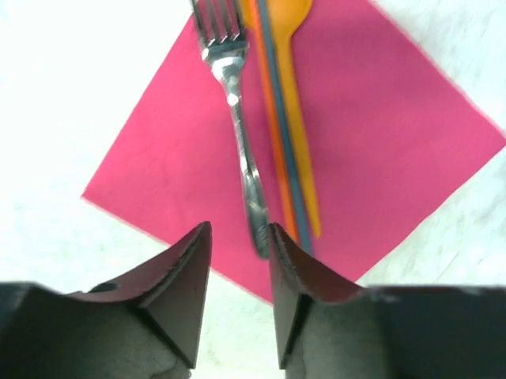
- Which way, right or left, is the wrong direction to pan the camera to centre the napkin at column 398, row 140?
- Left.
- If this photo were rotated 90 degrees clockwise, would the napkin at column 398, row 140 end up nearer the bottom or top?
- Bottom.
